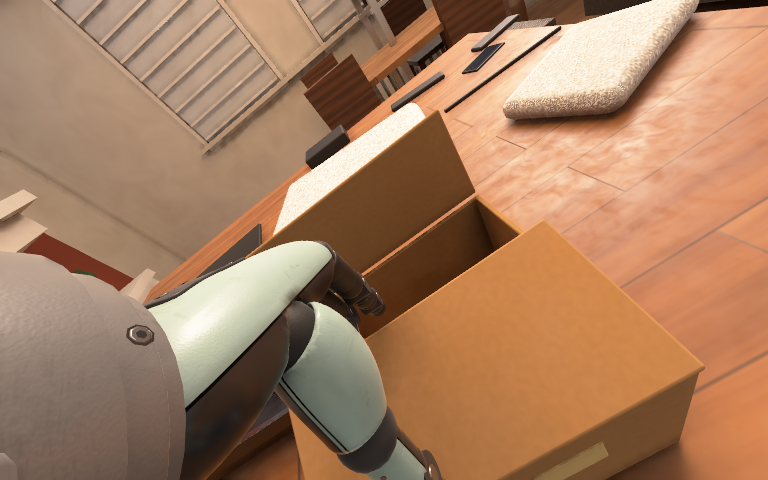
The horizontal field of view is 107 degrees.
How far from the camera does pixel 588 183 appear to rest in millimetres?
418

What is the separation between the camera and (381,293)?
0.328 meters

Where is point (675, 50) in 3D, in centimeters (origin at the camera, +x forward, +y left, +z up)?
(48.8, -49.7, 32.3)

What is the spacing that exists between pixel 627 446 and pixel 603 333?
0.102 meters

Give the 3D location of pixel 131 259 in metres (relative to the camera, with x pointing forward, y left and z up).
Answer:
(3.059, 2.702, -0.209)

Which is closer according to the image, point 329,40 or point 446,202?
point 446,202

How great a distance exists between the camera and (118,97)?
2.641 meters

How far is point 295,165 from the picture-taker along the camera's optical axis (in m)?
3.377

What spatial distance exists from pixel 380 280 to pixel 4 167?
413.6 centimetres

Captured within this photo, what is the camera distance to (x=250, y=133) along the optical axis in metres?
3.076

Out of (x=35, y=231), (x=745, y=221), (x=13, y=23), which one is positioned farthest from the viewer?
(x=13, y=23)

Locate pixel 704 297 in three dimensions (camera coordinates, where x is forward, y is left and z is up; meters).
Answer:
(0.270, -0.302, -0.054)

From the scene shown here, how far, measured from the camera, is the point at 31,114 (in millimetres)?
2551

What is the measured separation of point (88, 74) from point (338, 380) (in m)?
3.840

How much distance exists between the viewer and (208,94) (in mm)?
2759

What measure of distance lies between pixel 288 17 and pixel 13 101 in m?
2.485

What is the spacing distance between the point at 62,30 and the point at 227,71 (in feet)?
3.952

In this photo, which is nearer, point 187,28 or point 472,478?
point 472,478

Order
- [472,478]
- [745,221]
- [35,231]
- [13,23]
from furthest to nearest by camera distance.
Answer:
[13,23], [35,231], [745,221], [472,478]

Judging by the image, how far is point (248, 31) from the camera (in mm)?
2626

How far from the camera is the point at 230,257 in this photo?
103.2 centimetres

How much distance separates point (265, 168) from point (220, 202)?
0.686 m

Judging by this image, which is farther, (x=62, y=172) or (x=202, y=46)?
(x=62, y=172)
